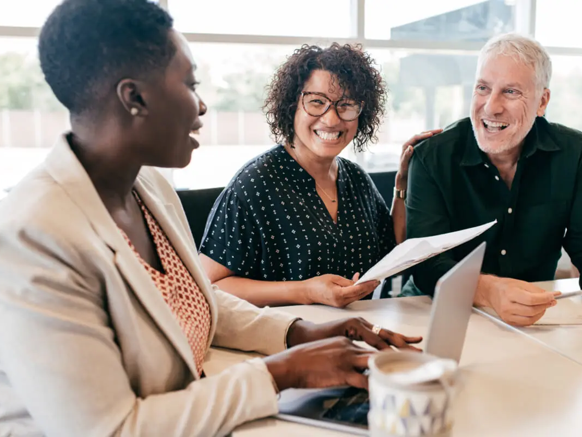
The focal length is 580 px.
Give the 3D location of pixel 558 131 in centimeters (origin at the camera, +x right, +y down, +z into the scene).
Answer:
(89, -29, 191)

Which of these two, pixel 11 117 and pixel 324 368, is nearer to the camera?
pixel 324 368

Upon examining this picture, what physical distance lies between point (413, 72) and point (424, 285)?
2215 millimetres

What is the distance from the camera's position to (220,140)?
11.0 feet

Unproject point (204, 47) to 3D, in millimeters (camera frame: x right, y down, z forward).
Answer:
(-466, -921, 3124)

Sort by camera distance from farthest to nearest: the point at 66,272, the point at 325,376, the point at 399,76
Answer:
the point at 399,76 → the point at 325,376 → the point at 66,272

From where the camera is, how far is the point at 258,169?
6.03 ft

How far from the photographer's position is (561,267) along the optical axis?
131 inches

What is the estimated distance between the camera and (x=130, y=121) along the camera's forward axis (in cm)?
92

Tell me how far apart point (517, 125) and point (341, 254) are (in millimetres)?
676

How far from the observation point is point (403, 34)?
351 centimetres

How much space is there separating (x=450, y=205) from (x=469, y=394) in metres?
0.91

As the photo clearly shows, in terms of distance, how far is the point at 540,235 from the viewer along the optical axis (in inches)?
73.2

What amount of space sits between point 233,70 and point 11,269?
2.63 m

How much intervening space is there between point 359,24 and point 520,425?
2.78 meters

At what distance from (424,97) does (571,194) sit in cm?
197

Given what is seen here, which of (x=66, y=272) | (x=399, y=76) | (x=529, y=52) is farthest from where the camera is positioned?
(x=399, y=76)

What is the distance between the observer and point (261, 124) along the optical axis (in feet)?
11.3

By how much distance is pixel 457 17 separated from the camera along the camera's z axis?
3.64 metres

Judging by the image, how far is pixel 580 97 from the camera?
4.04m

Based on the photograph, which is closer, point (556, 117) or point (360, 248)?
point (360, 248)

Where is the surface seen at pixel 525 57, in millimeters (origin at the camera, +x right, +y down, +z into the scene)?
(705, -485, 1734)

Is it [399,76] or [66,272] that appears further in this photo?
[399,76]
